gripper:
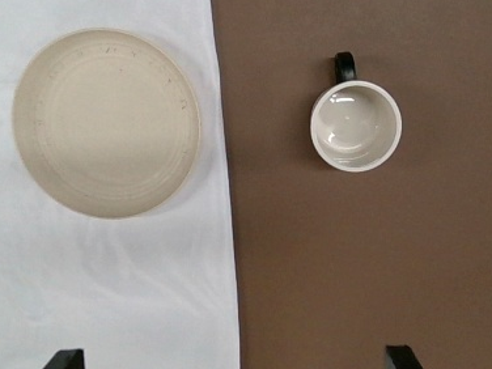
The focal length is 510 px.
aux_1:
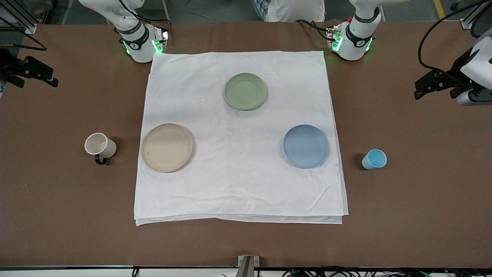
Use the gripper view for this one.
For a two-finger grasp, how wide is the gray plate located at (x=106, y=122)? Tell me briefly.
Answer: Roughly 0.225 meters.
